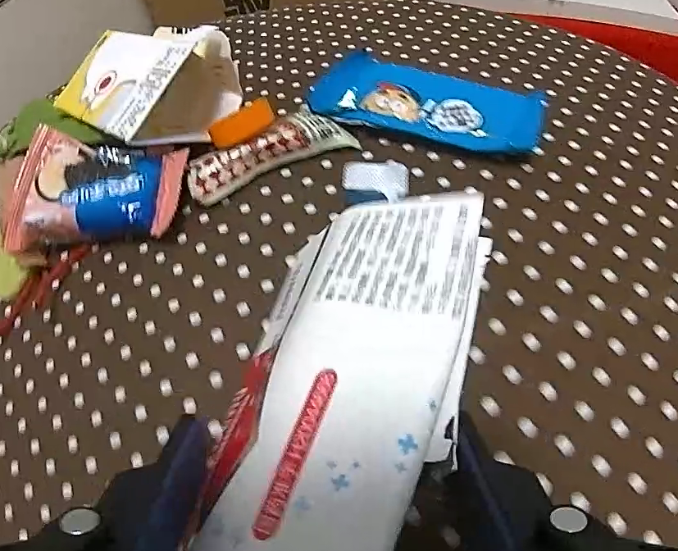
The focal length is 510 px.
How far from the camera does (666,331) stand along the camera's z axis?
0.131 m

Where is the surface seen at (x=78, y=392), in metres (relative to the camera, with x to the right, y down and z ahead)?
(-0.089, 0.040, 0.154)

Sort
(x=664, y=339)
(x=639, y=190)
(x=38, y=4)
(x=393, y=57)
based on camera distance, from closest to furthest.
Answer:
(x=664, y=339), (x=639, y=190), (x=393, y=57), (x=38, y=4)

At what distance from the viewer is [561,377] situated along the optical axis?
0.426 ft

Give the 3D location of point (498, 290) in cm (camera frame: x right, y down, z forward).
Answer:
(5.0, 0.4, 15.2)

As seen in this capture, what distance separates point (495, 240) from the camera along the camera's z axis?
0.164 m

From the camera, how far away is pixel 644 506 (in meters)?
0.102

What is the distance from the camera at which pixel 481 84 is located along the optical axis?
227 mm

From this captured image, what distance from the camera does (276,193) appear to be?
19.8 centimetres

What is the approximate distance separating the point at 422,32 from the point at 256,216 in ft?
0.544

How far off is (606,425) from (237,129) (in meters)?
0.179

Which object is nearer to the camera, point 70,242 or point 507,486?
point 507,486

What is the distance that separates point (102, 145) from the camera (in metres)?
0.205

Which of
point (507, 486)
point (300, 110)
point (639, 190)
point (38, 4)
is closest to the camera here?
point (507, 486)

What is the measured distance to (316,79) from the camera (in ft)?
0.826

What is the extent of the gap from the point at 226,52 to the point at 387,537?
0.671ft

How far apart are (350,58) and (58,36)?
2.382 feet

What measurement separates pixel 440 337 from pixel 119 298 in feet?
0.419

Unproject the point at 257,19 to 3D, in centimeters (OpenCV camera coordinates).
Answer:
(-5.7, -18.4, 32.6)

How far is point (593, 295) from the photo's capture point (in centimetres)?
14.4

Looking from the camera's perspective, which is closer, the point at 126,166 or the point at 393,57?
the point at 126,166

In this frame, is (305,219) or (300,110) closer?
(305,219)

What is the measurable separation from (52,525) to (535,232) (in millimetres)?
161
